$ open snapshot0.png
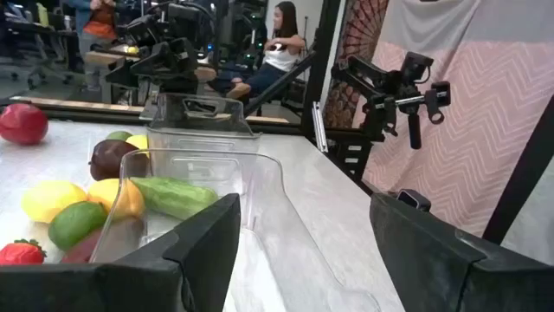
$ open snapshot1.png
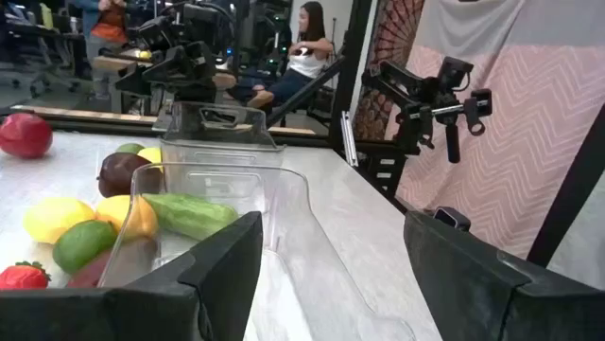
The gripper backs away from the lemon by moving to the right.
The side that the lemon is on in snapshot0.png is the left.
